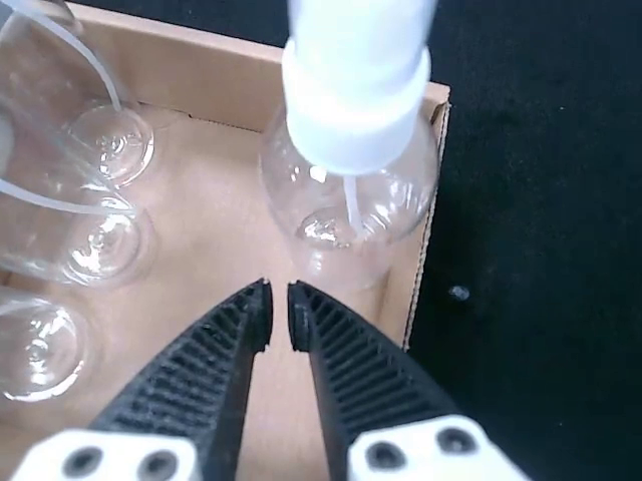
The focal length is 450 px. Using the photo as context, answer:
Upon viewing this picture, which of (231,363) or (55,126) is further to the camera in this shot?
(55,126)

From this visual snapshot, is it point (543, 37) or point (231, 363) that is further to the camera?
point (543, 37)

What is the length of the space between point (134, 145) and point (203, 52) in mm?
60

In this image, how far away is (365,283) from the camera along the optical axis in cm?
17.0

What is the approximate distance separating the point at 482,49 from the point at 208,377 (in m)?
0.178

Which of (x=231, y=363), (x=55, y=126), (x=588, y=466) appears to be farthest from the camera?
(x=55, y=126)

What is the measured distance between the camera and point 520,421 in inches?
6.40

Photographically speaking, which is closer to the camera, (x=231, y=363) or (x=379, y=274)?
(x=231, y=363)

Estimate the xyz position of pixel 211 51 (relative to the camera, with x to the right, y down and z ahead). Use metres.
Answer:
(-0.035, -0.062, 0.154)

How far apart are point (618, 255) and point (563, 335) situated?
0.127 ft

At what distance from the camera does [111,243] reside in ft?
0.600

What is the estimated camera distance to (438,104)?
0.148m

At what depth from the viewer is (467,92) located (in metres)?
0.193

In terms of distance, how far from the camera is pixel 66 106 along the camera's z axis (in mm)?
191

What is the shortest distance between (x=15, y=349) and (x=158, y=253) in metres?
0.064

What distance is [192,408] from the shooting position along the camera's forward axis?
8.7 cm

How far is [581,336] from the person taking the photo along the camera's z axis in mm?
169

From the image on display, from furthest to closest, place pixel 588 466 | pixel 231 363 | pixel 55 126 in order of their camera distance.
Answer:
pixel 55 126 → pixel 588 466 → pixel 231 363

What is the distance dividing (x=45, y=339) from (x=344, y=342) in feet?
0.439

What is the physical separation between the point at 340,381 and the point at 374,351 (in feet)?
0.035

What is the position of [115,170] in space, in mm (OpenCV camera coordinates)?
(-84, -27, 191)

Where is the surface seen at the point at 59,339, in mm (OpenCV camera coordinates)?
(-98, 40, 175)

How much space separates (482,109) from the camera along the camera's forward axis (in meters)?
0.191
